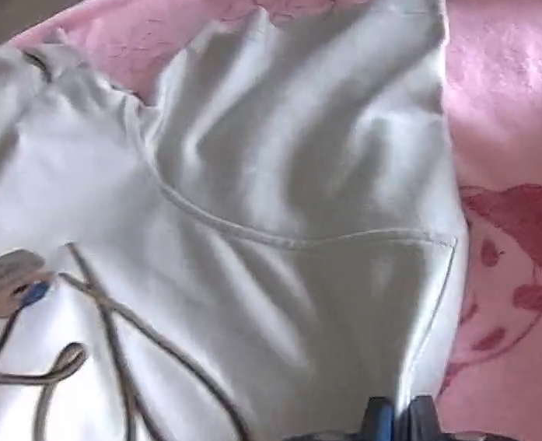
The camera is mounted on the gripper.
Query: Between pixel x=179, y=299 and pixel x=314, y=297, what's the distance, in centimeters? Just the number.
Result: 5.0
Query: How far is pixel x=441, y=181 from me, looking through this camera, in centimeters? Just the number.
Result: 19.6
Query: From where this photo was taken, how far away is pixel x=179, y=299, in centimeters? Just the number.
Result: 20.5
Query: So how far is pixel x=39, y=199 from pixel x=441, y=181, in centimeters? Just the number.
Result: 17.2
Query: Estimate depth: pixel x=314, y=297. Answer in centimeters. Just the number.
Result: 18.8
Query: depth check: pixel x=201, y=272 vs pixel x=31, y=216, which is farther
Result: pixel x=31, y=216
Query: Need depth of pixel x=39, y=199 from the camera. Answer in centimeters. Just the number.
Result: 24.8
